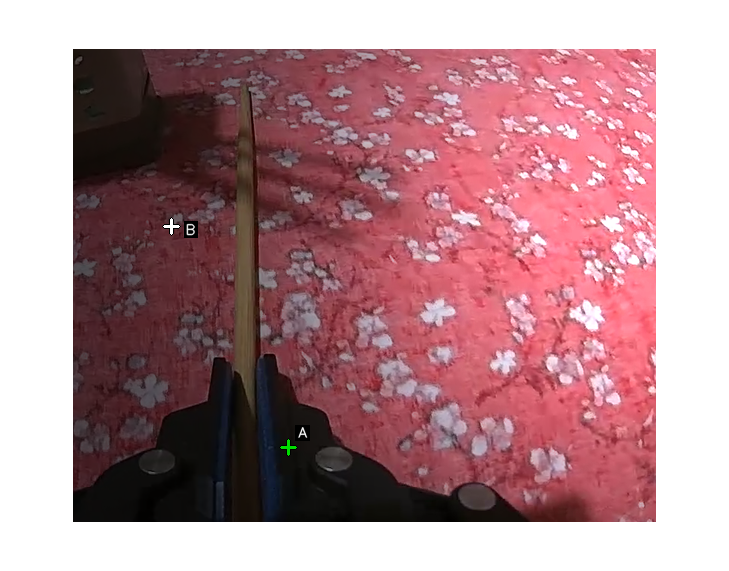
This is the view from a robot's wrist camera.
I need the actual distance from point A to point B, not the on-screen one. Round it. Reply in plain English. The straight-line distance between point A and point B is 0.11 m.
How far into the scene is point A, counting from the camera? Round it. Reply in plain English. Looking through the camera, point A is about 0.09 m away.
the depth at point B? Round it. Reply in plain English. Point B sits 0.16 m from the camera.
